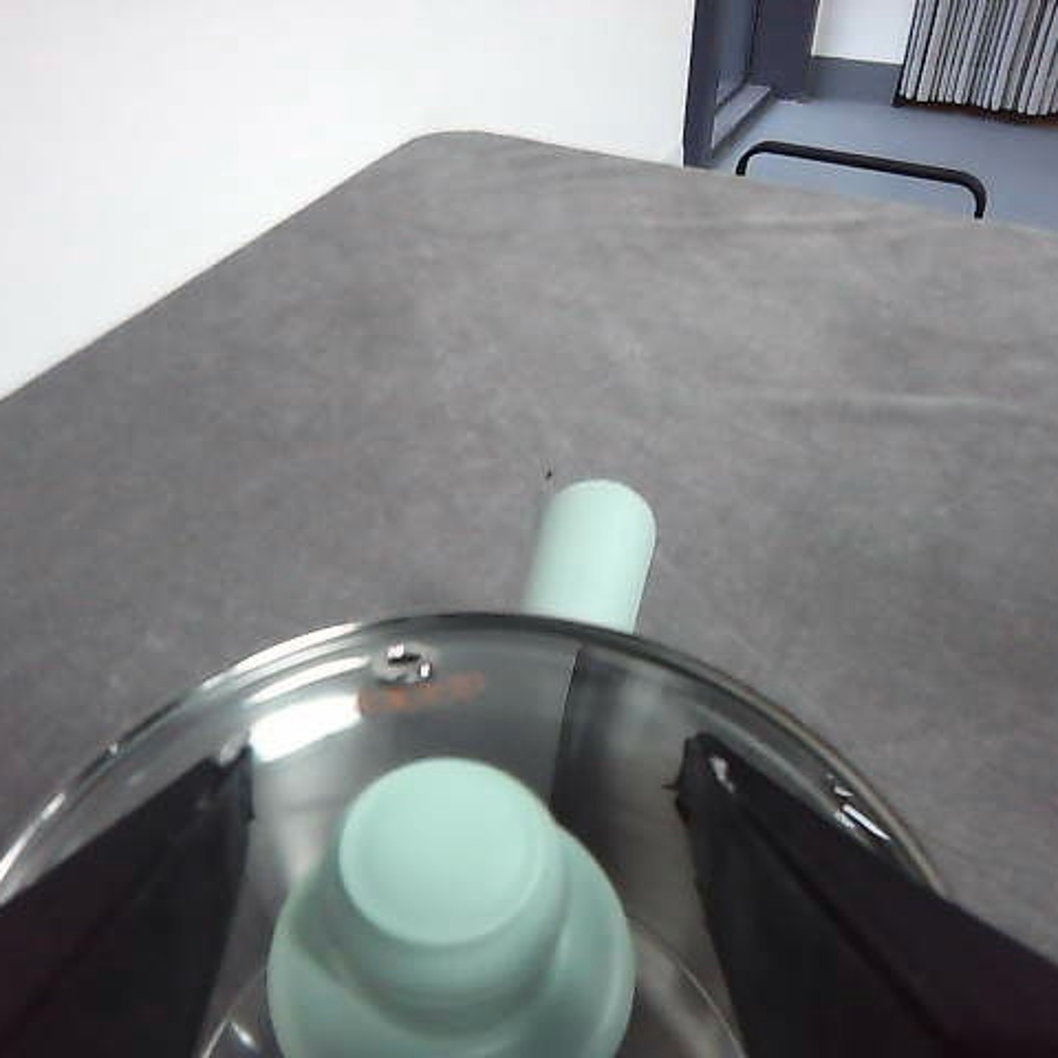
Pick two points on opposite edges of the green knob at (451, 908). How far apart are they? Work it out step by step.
Real span ≈ 4.8 cm
Endpoints: (283, 908), (622, 908)
Span in the image = 622 - 283 = 339 px
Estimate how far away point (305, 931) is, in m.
0.136
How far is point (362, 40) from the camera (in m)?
0.721
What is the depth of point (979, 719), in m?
0.363
